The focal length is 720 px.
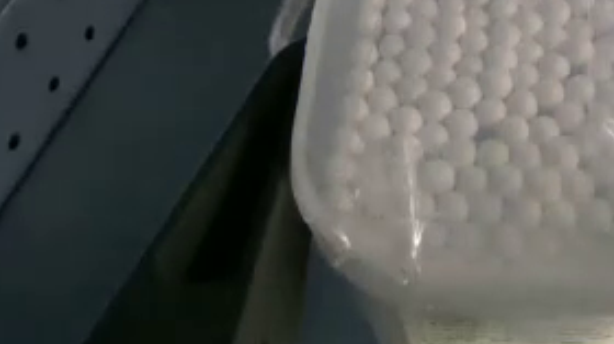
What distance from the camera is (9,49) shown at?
252 millimetres

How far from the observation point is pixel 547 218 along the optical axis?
97 mm

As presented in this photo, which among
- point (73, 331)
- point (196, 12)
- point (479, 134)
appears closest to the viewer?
point (479, 134)

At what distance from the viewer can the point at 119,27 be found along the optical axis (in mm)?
301

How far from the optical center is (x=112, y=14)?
0.966ft

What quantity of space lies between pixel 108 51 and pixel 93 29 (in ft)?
0.057

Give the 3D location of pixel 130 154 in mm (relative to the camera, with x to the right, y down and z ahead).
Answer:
(-62, -7, 279)

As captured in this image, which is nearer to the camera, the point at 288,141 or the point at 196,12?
the point at 288,141

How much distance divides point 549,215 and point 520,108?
0.017 metres

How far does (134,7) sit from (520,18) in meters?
0.227

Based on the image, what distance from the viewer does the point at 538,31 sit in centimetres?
10.7

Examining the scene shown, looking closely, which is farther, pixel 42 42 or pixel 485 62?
pixel 42 42

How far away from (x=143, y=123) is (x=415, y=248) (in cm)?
20.2

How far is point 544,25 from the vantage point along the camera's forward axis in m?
0.107

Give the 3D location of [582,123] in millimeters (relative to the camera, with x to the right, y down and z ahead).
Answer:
(40, -7, 100)

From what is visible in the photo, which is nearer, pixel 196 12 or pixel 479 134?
pixel 479 134

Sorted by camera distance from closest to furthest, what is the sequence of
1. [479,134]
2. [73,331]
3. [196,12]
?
[479,134]
[73,331]
[196,12]

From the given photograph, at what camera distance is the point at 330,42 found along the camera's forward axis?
0.113m

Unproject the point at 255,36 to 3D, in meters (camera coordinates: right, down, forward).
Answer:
(-0.020, -0.055, 0.298)

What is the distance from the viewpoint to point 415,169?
4.04 inches

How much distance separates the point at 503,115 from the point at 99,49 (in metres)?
0.222

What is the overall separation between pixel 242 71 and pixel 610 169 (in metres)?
0.207

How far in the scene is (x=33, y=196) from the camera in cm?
27.6
